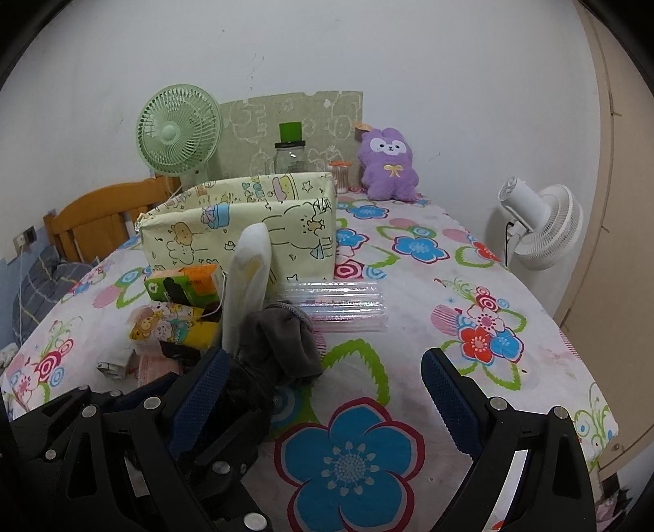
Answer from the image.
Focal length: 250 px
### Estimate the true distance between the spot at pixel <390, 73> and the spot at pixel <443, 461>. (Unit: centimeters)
About 76.6 cm.

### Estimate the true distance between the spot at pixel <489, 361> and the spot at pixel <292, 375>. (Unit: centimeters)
About 15.0 cm.

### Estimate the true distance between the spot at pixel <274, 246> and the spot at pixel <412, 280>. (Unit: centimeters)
About 14.9 cm.

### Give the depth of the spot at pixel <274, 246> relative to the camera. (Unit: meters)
About 0.207 m.

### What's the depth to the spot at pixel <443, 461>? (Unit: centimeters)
About 10.4 cm.

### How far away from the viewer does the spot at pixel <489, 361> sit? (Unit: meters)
About 0.160 m.

